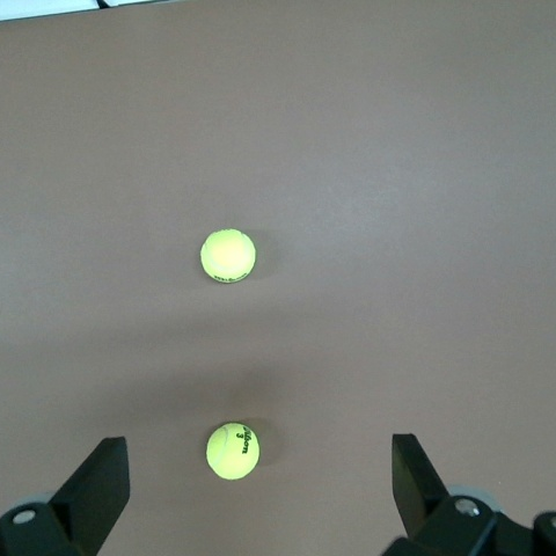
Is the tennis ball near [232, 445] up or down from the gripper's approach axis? Down.
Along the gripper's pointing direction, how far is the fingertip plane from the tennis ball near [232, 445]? 37.2 centimetres.
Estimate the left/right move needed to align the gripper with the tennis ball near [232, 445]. Left by 5.7 centimetres.
